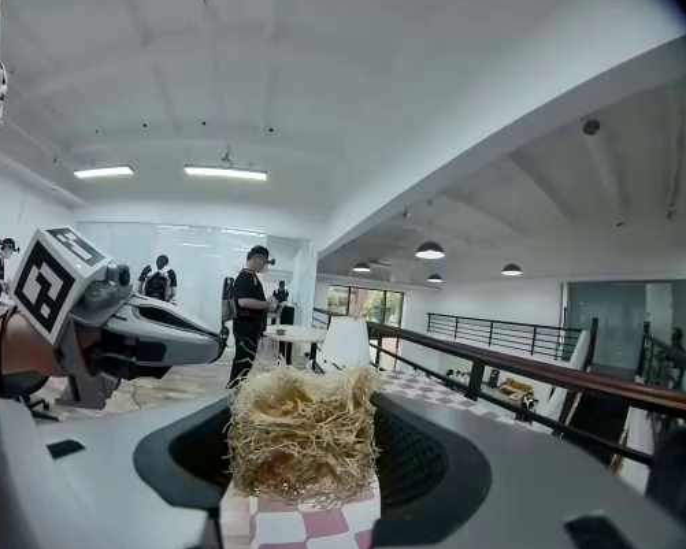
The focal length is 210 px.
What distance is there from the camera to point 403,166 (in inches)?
70.79

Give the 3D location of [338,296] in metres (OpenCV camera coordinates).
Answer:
(-0.120, 0.664, 6.288)

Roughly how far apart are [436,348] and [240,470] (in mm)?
1449

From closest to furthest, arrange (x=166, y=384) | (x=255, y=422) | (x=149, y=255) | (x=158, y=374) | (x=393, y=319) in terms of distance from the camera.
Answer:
(x=255, y=422), (x=158, y=374), (x=166, y=384), (x=149, y=255), (x=393, y=319)

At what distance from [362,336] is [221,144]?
3.758 meters

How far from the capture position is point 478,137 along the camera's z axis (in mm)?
1051

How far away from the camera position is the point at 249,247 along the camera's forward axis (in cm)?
375.1

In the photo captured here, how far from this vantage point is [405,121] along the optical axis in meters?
1.770

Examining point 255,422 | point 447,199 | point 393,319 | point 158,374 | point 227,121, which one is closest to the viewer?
point 255,422

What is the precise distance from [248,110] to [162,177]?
2.265m

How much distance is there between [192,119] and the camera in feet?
7.473

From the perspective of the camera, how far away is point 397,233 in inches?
220.55

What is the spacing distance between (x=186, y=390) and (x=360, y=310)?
530.7 centimetres

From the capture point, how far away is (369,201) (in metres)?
2.381

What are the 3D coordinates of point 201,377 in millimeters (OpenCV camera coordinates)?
(-1859, 1366, 2160)

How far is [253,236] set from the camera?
3783mm

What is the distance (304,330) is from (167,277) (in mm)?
1966

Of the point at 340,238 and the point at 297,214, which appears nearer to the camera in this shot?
the point at 340,238

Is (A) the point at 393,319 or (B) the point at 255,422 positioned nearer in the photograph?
(B) the point at 255,422

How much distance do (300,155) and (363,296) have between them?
4.451 metres

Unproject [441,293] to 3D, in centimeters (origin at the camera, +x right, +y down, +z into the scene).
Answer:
(368.5, 66.4, 749.4)

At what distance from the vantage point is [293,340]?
1975 millimetres

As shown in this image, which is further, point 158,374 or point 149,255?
point 149,255
